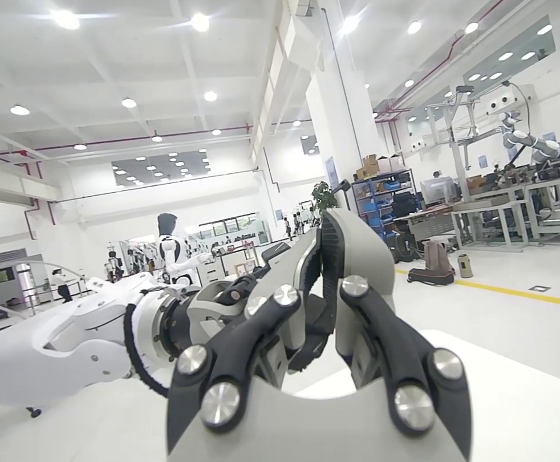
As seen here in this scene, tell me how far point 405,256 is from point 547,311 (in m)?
2.252

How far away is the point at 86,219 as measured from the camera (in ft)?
22.948

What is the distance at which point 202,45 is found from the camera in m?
4.587

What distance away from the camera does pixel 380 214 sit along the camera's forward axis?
410.6 cm

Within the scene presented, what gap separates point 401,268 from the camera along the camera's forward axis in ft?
11.782

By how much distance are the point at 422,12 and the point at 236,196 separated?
575.1 centimetres

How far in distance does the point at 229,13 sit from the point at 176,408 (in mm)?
5246

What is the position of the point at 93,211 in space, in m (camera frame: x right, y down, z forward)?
(-4.420, -0.481, 6.997)

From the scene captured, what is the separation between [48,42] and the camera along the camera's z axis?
4188 millimetres

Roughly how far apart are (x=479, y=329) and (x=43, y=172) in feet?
29.163

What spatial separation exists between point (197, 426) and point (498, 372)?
65.1cm

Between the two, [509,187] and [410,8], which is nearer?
[509,187]

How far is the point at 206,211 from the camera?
285.04 inches

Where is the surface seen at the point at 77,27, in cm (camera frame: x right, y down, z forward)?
(-272.8, -282.4, 393.5)

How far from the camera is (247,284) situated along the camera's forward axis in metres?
0.304

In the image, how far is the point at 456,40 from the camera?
15.812ft

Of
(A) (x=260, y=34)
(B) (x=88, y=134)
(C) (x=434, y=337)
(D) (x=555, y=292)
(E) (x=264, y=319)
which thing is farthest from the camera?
(B) (x=88, y=134)

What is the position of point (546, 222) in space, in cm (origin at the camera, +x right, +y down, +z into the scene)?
(350.1, -10.6, 281.3)

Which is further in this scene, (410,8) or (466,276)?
(410,8)

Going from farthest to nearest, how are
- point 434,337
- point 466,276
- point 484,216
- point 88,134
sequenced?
point 88,134 > point 484,216 > point 466,276 > point 434,337

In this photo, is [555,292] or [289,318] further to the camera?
[555,292]

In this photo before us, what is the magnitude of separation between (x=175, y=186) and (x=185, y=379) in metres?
7.670

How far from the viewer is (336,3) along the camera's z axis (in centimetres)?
360.2
